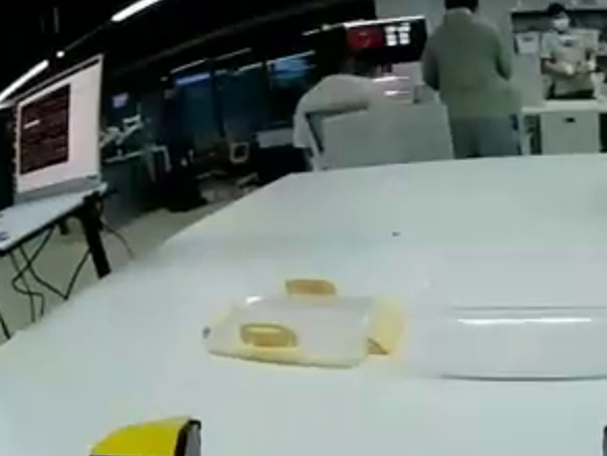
Measured from the camera, the closer of pixel 552,1 and pixel 516,112 is pixel 516,112.
Pixel 146,448 appears at a camera distance of 3.6 inches.
The distance between the lens and pixel 355,249 is 24.7 inches.
From the camera's viewpoint, the closer of pixel 241,81 and pixel 172,276 is pixel 172,276.
Pixel 531,454 has a depth from the camera of 8.4 inches.
Going straight from pixel 531,454 to pixel 516,112 covers 108.6 inches.
